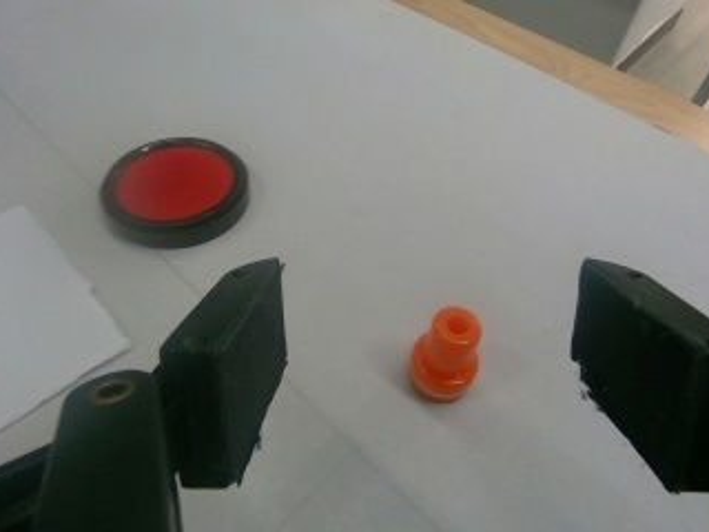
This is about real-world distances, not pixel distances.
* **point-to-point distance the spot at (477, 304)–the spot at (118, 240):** 0.170 m
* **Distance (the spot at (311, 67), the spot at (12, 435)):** 0.273 m
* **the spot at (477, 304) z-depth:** 0.216 m
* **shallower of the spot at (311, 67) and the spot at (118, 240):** The spot at (118, 240)
